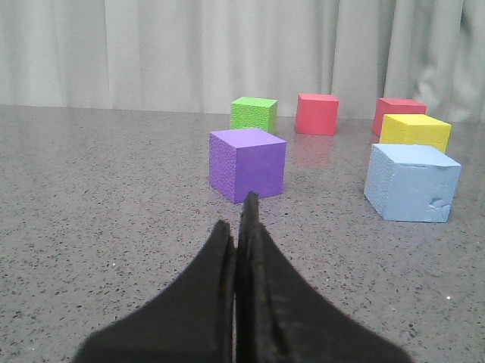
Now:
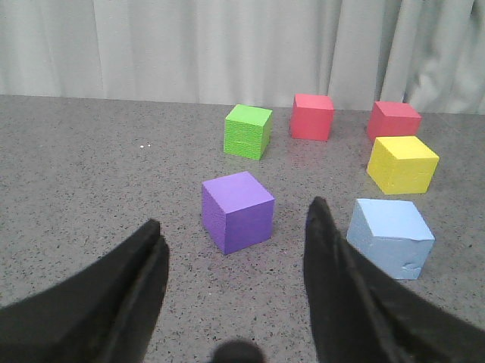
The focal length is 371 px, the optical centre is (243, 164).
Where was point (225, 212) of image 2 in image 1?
[235, 147]
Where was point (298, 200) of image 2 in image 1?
[310, 170]
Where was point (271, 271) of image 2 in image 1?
[286, 214]
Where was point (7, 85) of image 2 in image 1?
[15, 95]
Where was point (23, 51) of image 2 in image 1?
[34, 61]
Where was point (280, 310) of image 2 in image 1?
[299, 241]
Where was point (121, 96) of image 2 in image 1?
[127, 105]
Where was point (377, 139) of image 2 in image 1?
[386, 116]
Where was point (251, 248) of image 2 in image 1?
[263, 199]
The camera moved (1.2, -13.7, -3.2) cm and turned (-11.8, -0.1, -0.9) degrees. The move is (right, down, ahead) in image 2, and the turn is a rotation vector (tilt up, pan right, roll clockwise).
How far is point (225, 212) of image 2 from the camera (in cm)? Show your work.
Same point in image 1: (235, 147)
Lens distortion: small
With the camera's turn undone = (235, 147) rotated by (11.8, 0.1, 0.9) degrees = (236, 68)
Disparity in y = 68 - 212 = -144 px
Pixels from centre = 68 - 164 = -96 px
Depth = (focal length × move down - pixels from centre × move ahead) / disparity = (371 × (-13.7) - (-96) × (-3.2)) / (-144) = (-5082.7 - 307.2) / (-144) = -5389.9 / (-144) = 37.4 cm
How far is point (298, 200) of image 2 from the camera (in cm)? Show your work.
Same point in image 1: (310, 170)
Lens distortion: small
With the camera's turn undone = (310, 170) rotated by (11.8, 0.1, 0.9) degrees = (312, 94)
Disparity in y = 94 - 200 = -106 px
Pixels from centre = 94 - 164 = -70 px
Depth = (focal length × move down - pixels from centre × move ahead) / disparity = (371 × (-13.7) - (-70) × (-3.2)) / (-106) = (-5082.7 - 224) / (-106) = -5306.7 / (-106) = 50.1 cm
